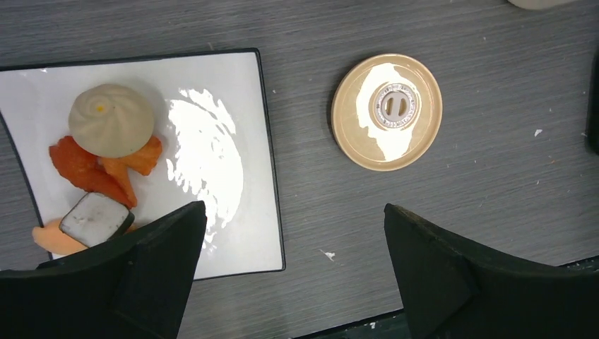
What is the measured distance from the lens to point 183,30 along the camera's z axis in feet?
0.876

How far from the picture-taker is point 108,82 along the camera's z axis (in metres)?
0.254

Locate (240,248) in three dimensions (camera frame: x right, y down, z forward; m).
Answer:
(-0.059, 0.077, 0.306)

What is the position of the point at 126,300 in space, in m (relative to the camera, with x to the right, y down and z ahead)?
(-0.046, 0.035, 0.081)

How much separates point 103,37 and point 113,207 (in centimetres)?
14.6

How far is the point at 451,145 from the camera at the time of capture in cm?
33.8

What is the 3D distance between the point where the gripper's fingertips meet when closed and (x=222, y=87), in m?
0.163

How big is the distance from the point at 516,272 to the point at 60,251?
1.093ft

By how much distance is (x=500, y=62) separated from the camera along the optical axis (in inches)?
12.72

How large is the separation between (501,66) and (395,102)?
5.14 inches

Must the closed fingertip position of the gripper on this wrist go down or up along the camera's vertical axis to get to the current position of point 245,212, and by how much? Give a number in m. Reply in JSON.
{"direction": "down", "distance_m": 0.022}

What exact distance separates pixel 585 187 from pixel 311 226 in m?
0.355

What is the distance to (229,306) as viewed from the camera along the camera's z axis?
34.2cm

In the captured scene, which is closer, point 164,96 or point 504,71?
point 164,96

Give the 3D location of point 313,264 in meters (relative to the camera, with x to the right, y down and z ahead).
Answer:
(0.017, 0.105, 0.346)

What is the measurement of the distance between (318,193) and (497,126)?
21.7 cm

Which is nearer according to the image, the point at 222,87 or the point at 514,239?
the point at 222,87

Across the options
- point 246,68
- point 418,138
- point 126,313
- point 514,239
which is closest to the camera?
point 126,313

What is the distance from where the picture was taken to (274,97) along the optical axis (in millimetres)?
294

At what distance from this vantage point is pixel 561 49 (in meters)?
0.331

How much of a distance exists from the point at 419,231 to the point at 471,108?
284 millimetres

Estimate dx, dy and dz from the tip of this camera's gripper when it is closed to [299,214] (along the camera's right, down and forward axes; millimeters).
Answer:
(2, 28, 179)

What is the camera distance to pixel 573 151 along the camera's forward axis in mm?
367

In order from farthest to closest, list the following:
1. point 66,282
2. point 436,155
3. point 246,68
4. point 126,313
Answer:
point 436,155
point 246,68
point 126,313
point 66,282

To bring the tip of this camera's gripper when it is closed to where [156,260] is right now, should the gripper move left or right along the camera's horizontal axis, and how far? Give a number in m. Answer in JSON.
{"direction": "left", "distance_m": 0.044}

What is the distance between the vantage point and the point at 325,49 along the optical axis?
0.291 metres

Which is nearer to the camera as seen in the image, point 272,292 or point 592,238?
point 272,292
